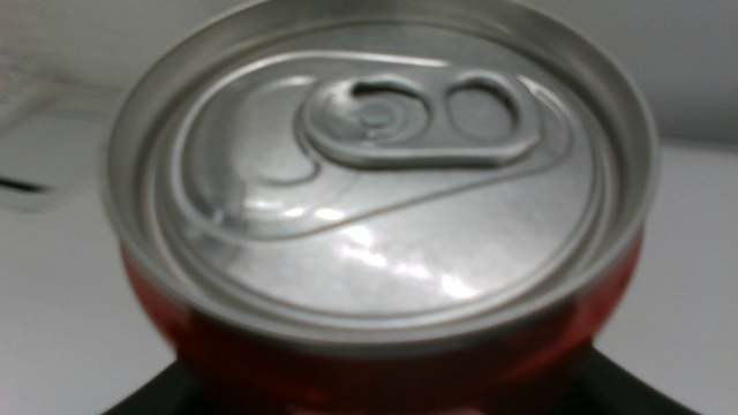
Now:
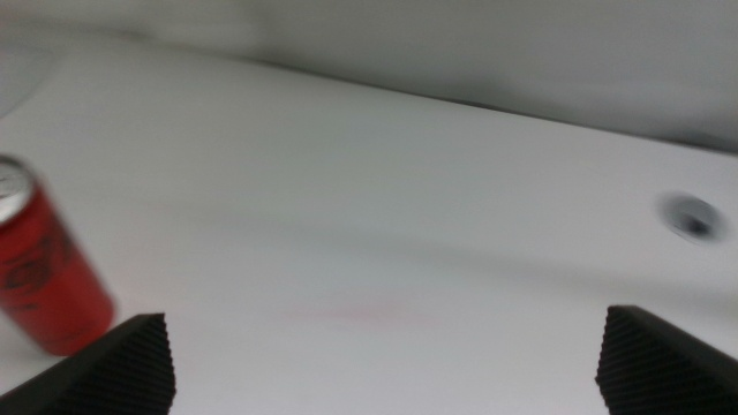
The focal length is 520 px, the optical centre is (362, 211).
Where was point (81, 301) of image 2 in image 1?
out of view
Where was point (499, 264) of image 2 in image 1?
out of view
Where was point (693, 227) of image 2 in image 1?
out of view
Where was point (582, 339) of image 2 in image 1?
out of view
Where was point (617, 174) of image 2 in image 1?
out of view
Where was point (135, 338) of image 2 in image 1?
on the gripper
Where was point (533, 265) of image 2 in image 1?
out of view
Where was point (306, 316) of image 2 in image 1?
out of view
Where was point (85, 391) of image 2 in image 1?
on the gripper
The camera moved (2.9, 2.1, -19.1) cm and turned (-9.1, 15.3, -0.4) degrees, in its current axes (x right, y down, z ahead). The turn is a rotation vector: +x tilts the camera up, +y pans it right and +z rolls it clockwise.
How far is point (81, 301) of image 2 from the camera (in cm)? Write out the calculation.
In image 1: out of view, so can't triangulate
Depth by eye: about 33.2 cm
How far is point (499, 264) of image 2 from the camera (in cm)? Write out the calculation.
In image 1: out of view, so can't triangulate
Depth by eye: about 43.2 cm
